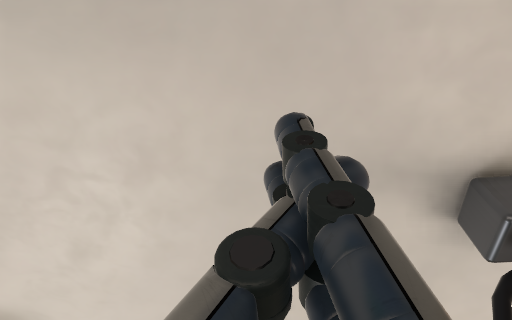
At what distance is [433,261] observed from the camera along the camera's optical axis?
0.324m

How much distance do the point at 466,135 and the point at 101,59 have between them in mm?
263

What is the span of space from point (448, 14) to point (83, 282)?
388 millimetres

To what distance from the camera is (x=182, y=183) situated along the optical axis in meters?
0.272

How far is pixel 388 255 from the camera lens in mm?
60

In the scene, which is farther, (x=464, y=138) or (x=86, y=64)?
(x=464, y=138)

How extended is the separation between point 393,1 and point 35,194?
30.3cm

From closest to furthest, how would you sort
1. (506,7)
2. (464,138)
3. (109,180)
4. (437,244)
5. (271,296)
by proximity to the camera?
(271,296)
(506,7)
(464,138)
(109,180)
(437,244)

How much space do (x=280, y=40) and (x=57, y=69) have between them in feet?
0.485

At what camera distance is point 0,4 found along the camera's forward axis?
199 mm

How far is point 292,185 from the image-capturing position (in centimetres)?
8.9

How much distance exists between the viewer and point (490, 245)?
9.69 inches

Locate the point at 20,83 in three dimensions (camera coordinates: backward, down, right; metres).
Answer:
(-0.226, -0.052, -0.159)

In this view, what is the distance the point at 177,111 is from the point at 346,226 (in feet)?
0.629

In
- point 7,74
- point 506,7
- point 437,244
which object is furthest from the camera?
point 437,244

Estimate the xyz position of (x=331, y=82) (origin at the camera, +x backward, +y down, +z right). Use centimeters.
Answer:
(-22.5, -5.2, 5.1)

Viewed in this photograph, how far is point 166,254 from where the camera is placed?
318 mm

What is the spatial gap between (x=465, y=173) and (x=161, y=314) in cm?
33.4

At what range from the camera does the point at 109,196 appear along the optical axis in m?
0.279

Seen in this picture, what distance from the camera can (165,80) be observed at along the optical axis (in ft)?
0.737

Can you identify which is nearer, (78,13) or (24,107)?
(78,13)

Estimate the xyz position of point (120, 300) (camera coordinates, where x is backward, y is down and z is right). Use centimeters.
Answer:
(-35.7, 15.0, -14.5)

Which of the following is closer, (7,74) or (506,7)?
(506,7)
